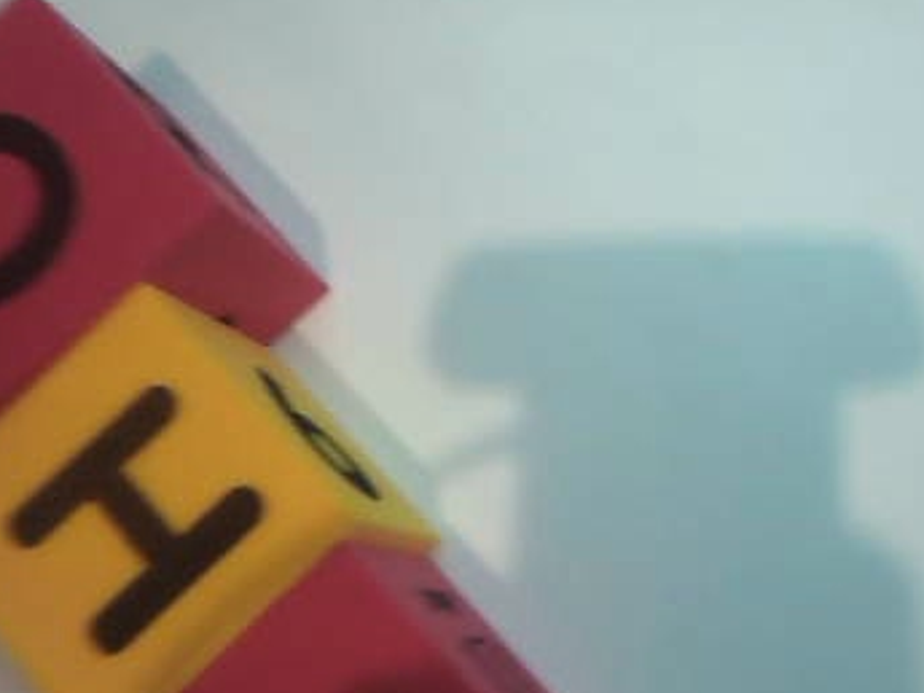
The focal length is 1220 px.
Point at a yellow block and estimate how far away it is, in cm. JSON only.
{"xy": [170, 476], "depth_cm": 17.4}
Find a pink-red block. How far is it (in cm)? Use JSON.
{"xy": [28, 186], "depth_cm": 18.6}
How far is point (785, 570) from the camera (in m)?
0.21
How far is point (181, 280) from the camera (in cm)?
18.9
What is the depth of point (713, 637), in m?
0.21
